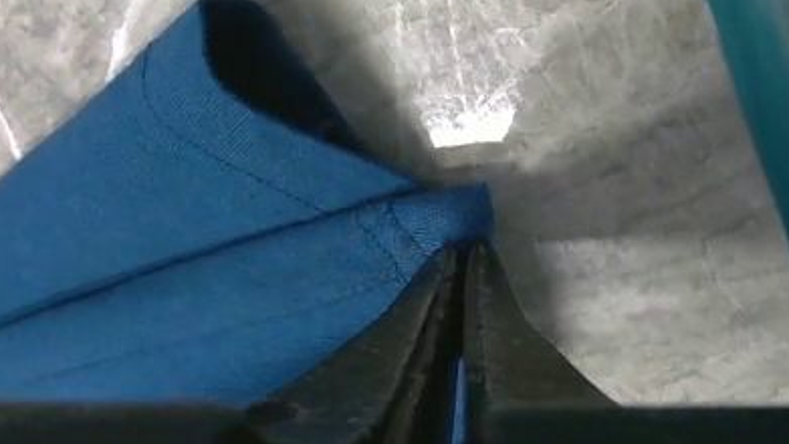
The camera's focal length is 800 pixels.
Prompt: If the hand keeps moving straight where it points, how far until the fingertips are level with the teal basket seen at (779, 95)? (Unit: m) Digits only.
Response: 0.01

Prompt: Is the tool tip left of the teal basket seen at (779, 95)?
Response: yes

